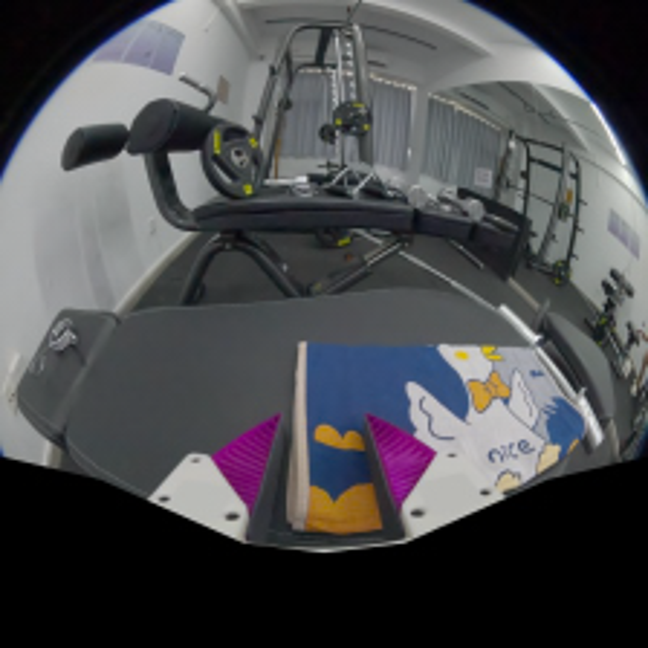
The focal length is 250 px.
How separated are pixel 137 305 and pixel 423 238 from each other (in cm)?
273.6

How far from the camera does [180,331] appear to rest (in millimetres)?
283

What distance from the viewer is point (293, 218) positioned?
627 millimetres

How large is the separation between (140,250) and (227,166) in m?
1.056

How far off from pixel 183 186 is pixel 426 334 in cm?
210.1

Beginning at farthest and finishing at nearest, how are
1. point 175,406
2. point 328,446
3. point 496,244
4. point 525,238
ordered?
point 525,238, point 496,244, point 175,406, point 328,446

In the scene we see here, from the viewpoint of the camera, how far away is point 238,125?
541 mm

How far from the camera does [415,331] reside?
31.1cm

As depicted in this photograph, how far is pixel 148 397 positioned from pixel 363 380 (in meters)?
0.217

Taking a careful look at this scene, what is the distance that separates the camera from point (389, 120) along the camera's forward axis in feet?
10.795

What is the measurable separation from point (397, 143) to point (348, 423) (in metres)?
4.941

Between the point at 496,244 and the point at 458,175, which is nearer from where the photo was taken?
the point at 496,244

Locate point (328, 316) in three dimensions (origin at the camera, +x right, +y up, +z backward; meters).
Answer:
(0.005, 0.008, -0.324)

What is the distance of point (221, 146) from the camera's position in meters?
0.511

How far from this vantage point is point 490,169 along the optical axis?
3671mm

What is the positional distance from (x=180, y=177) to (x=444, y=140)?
4571 mm

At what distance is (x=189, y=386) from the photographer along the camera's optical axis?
0.221 meters

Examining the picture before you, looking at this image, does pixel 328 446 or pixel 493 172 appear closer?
pixel 328 446

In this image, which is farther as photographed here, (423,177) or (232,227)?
(423,177)

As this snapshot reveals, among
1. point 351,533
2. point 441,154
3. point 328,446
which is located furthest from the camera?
point 441,154

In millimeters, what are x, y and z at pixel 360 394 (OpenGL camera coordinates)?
(33, -65, -222)

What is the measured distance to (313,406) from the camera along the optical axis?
0.207 m

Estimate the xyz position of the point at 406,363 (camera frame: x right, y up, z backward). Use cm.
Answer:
(8.8, -4.3, -26.1)
